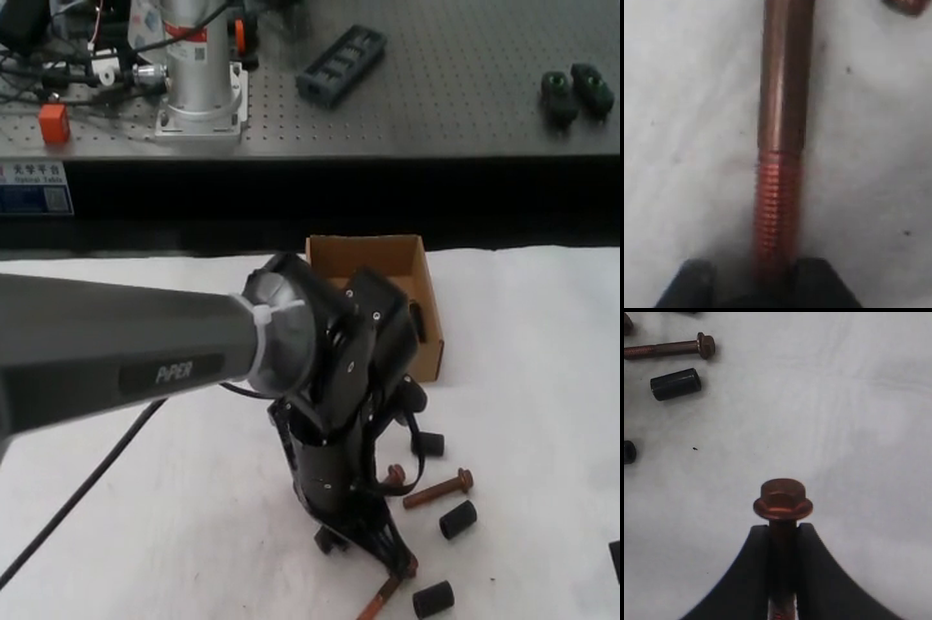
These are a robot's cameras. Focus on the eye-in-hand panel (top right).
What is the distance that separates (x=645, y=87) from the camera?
0.414 feet

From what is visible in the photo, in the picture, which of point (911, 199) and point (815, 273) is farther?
point (911, 199)

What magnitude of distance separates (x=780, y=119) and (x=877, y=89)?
27 millimetres

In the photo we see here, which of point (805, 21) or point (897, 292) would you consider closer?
point (805, 21)

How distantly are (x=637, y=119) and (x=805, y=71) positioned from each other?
1.62 inches

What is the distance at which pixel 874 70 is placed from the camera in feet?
0.413

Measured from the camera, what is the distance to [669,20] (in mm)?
124

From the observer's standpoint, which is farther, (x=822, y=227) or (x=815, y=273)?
(x=822, y=227)

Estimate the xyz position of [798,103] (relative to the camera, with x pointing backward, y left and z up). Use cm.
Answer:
(-11.3, -0.4, 1.0)

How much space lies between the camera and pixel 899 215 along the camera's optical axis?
5.14 inches

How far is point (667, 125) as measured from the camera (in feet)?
0.417

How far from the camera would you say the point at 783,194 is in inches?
4.53

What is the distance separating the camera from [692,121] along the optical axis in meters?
0.127

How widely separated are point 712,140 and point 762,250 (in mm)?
28

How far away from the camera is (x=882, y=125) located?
128 millimetres

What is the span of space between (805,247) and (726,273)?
0.019m

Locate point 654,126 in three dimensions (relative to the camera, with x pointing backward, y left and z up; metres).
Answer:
(-0.127, 0.028, 0.006)

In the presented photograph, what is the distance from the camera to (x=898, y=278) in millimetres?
133

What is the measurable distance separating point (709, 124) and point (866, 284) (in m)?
0.052

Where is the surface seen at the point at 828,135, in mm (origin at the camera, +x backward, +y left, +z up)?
(-128, -11, 4)
